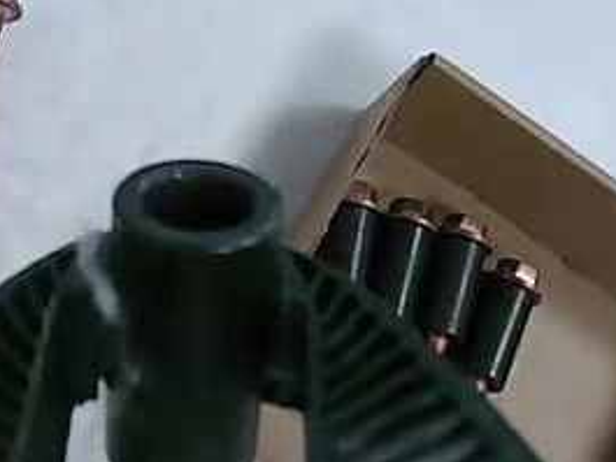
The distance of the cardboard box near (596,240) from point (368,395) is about 29.9 cm.
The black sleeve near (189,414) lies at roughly 12.8 cm from the camera.
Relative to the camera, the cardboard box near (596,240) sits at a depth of 38.6 cm.
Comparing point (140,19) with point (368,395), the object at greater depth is point (140,19).
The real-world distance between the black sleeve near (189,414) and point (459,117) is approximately 25.0 cm.
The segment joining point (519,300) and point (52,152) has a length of 16.5 cm.
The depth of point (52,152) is 34.3 cm.
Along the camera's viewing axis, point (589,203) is 36.9 cm out.
